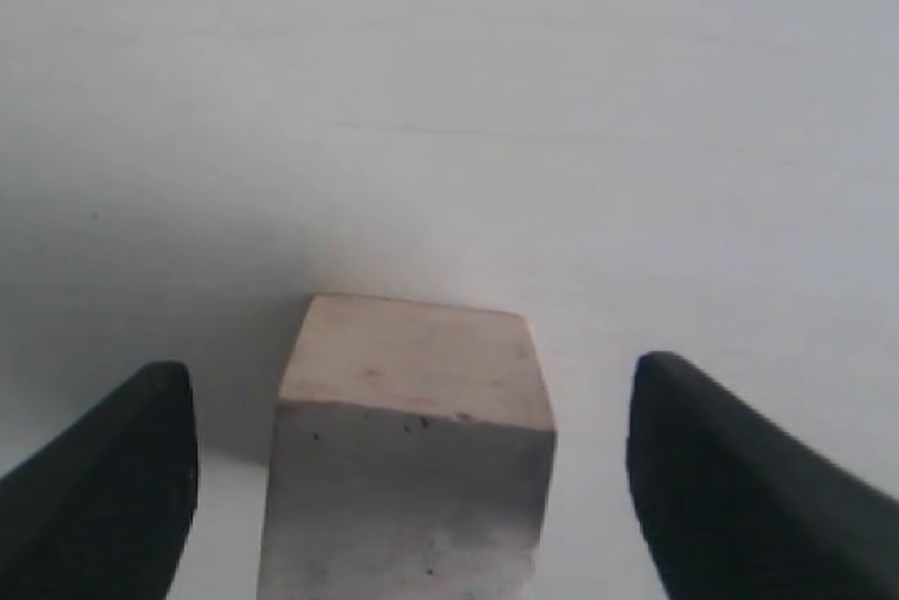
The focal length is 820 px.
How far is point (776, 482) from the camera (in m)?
0.082
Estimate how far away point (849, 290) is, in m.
0.149
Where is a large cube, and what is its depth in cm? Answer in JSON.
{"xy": [411, 467], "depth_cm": 11.5}
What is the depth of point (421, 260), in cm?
14.9
